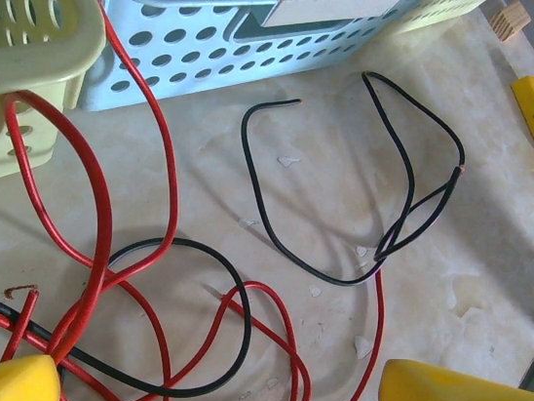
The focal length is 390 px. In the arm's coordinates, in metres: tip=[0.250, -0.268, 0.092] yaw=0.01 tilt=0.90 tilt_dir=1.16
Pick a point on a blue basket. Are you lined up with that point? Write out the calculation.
Blue basket: at (188, 49)
Where the gripper would land if lowered straight down: (140, 376)
Error right in the picture ≈ -0.001 m
Error up in the picture ≈ 0.129 m
Picture right, in the arm's axes = (cos(yaw), sin(yaw)) = (cos(0.01), sin(0.01)) = (1.000, 0.010)
Picture up, in the arm's axes = (-sin(yaw), cos(yaw)) = (-0.010, 1.000)
Move = error right * picture right + error up * picture up = -0.001 * (1.000, 0.010) + 0.129 * (-0.010, 1.000) = (-0.002, 0.129) m
Target = tip + move = (0.250, -0.268) + (-0.002, 0.129) = (0.248, -0.139) m
Length of the move = sqrt((-0.002)^2 + 0.129^2) = 0.129 m
Lined up (within 0.02 m)? 0.129 >= 0.02, so no
